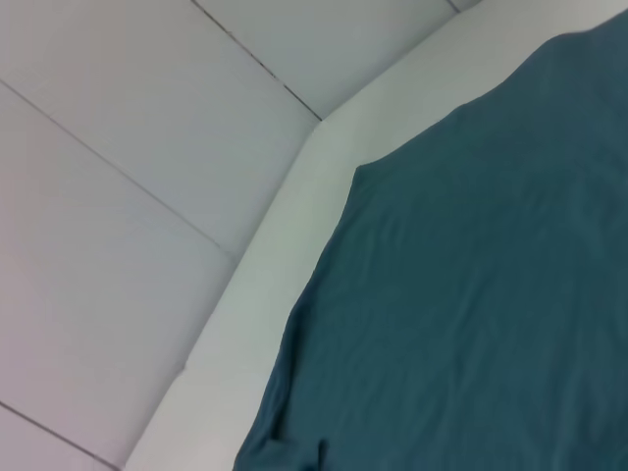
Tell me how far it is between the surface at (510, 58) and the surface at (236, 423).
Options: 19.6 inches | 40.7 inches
19.6 inches
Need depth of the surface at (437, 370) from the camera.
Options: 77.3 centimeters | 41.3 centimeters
41.3 centimeters
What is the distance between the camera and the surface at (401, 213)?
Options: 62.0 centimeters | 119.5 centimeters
62.0 centimeters
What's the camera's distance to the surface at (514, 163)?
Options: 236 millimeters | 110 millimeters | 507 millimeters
507 millimeters
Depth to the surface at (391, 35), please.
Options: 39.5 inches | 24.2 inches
39.5 inches
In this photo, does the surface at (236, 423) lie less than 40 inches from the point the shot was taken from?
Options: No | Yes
Yes
